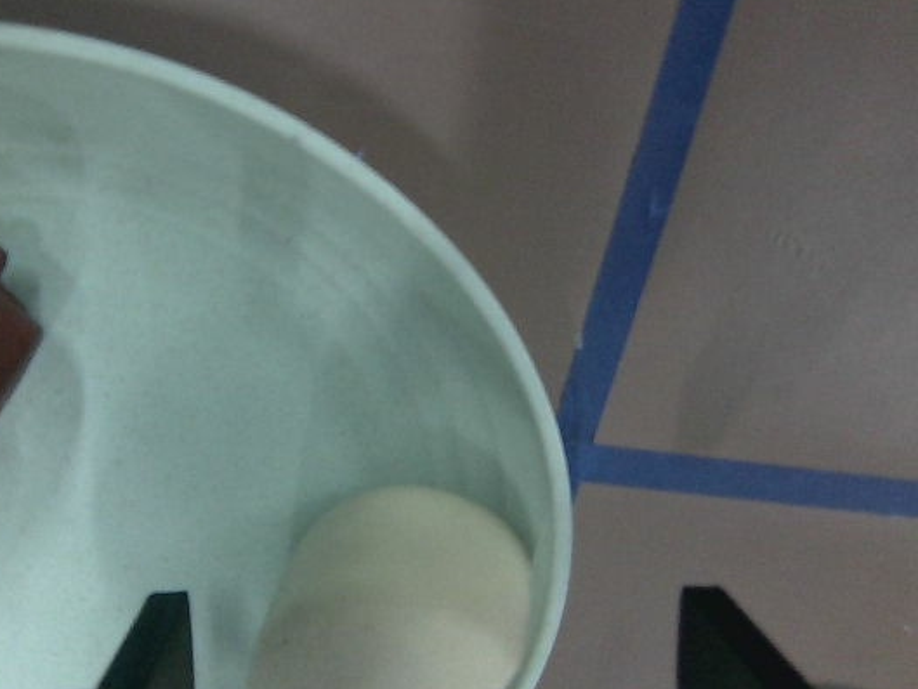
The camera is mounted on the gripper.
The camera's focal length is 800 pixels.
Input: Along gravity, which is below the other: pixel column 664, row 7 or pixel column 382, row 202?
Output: pixel column 664, row 7
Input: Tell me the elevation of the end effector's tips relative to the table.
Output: approx. 2.1 centimeters
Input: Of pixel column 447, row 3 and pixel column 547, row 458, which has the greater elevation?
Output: pixel column 547, row 458
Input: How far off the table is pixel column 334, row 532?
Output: approx. 1.8 centimeters
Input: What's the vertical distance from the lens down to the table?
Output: approx. 14.5 centimeters
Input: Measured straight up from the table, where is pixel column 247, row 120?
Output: approx. 2.4 centimeters
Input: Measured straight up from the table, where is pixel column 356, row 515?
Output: approx. 1.6 centimeters
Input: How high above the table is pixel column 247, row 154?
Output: approx. 1.7 centimeters
